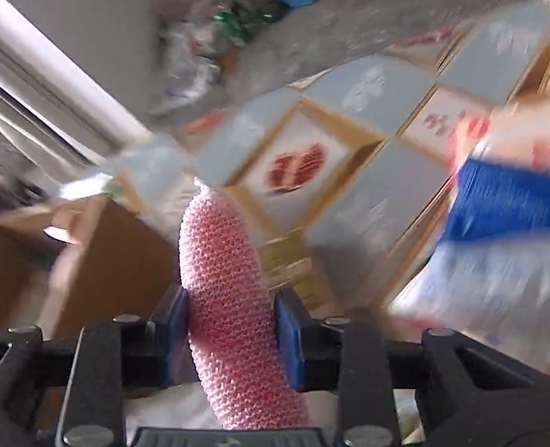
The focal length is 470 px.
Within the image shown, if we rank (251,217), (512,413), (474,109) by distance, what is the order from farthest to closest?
1. (251,217)
2. (474,109)
3. (512,413)

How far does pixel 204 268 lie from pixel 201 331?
0.061ft

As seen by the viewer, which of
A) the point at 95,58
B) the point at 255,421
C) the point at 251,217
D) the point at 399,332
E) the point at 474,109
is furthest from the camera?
the point at 95,58

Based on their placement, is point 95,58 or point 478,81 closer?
point 478,81

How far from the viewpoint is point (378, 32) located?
1.286m

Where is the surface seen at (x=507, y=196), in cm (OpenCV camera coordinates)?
(10.8, -1.1, 20.0)

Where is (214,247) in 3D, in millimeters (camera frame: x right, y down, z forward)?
(-18, 7, 140)

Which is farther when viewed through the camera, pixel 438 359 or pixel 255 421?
pixel 255 421

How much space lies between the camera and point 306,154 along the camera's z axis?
44.6 cm

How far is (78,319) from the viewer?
33.5 centimetres

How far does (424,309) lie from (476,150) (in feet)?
0.388

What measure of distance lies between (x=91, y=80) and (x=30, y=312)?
1.236 m

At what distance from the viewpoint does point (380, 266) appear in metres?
0.337

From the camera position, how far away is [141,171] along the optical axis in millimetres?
617

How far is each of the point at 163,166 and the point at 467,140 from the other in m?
0.397

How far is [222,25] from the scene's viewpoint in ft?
5.375

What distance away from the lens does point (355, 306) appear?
332 mm

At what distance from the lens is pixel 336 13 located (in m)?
1.468

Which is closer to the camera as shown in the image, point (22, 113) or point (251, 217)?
point (251, 217)

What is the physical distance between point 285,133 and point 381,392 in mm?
422

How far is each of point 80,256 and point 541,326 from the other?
0.314m

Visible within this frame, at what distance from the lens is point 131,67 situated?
1.682m

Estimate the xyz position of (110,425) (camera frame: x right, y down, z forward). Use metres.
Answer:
(-0.023, 0.030, 0.061)
